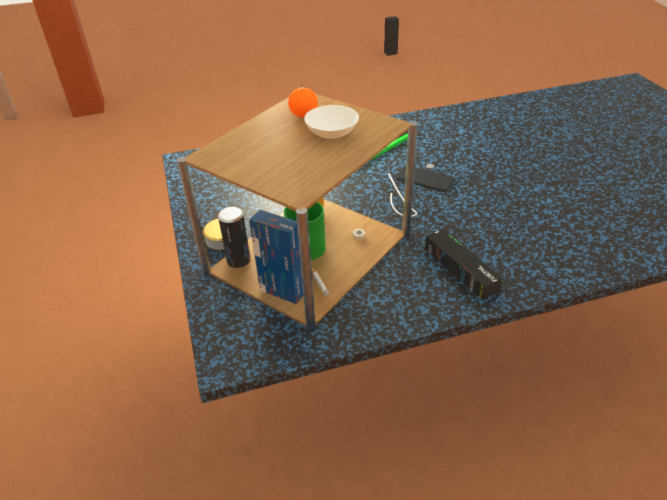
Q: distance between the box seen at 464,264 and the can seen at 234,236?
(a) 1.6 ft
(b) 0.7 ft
a
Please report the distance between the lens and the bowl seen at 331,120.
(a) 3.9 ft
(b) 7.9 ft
a
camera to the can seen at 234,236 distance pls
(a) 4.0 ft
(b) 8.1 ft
a
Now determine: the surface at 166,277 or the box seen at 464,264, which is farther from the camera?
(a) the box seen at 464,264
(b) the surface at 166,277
b
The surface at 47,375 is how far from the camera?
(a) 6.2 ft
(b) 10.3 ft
a
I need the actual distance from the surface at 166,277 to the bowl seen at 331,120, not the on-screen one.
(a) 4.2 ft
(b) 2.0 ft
a
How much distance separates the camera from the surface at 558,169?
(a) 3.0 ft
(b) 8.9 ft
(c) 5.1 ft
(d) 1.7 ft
c
